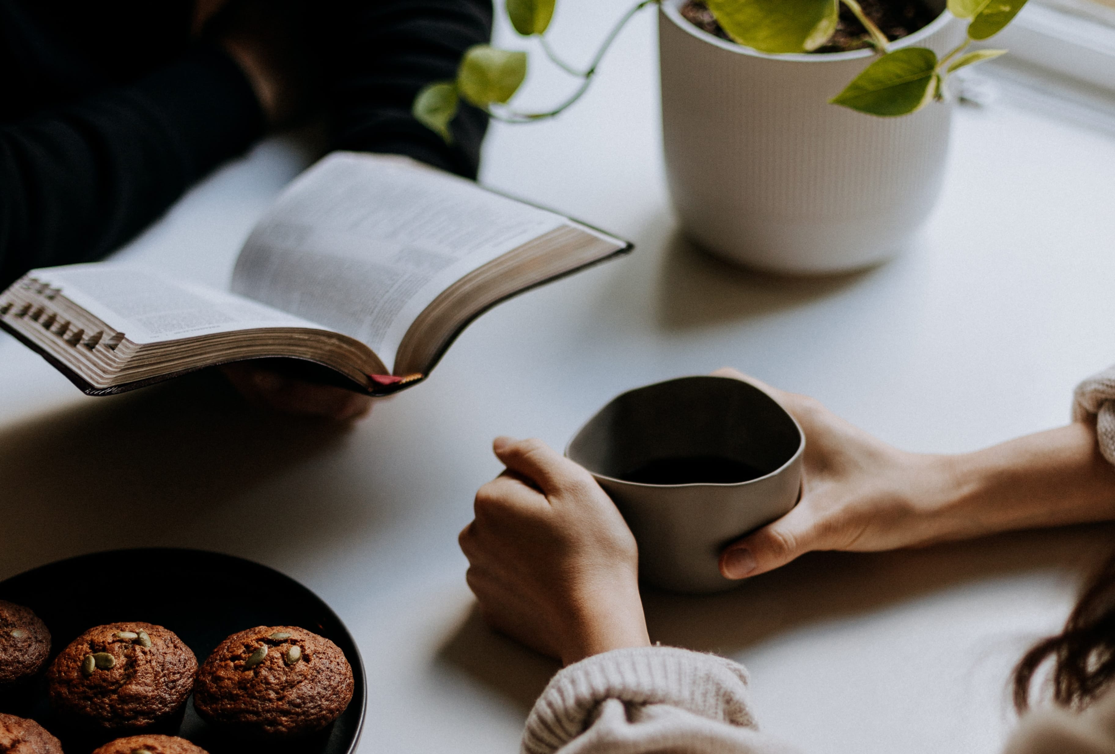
Can you measure the mug rim at [691, 484] to the bran muffin at [273, 683]? (in centimeters) Return JSON. Answer: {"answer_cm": 18.8}
Can you measure the spot at [496, 622] to the spot at [860, 192]? (in centimeters) Return JSON. Answer: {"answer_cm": 30.7}
Can you measure the spot at [960, 366] to the spot at [638, 420]? (in centimeters) Return JSON. Answer: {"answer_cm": 20.1}
Need depth of the mug rim from the camera. (in centimeters) Return JSON. Answer: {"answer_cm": 55.9}
